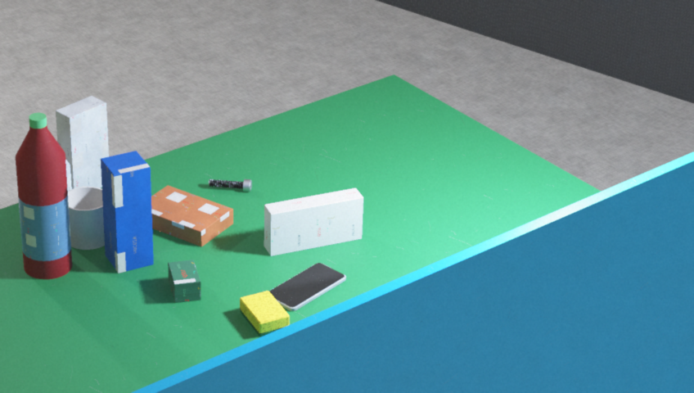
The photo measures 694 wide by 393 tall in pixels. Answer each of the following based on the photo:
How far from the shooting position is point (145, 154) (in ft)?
16.075

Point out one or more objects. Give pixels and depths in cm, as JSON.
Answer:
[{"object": "mug", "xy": [86, 218], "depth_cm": 319.7}]

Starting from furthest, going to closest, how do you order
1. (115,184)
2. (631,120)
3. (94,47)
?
(94,47) > (631,120) > (115,184)

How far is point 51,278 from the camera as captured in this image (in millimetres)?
3142

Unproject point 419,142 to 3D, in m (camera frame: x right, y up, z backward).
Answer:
(0.152, 0.112, -3.626)

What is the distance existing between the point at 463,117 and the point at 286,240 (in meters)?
0.673

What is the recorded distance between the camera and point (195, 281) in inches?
121.11

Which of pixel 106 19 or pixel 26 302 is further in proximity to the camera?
pixel 106 19

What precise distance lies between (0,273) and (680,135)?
2.538 metres

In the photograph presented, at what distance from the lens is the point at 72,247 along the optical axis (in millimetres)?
3236

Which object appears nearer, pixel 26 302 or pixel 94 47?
pixel 26 302

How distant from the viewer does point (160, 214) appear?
3.281 meters

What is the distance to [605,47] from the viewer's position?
17.645ft

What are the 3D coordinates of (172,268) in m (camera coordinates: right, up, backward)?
(-0.314, -0.129, -3.111)

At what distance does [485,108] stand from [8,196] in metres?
1.455

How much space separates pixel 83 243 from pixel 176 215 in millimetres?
183

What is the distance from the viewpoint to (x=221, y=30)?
562.0 centimetres

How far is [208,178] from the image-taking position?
11.399 feet
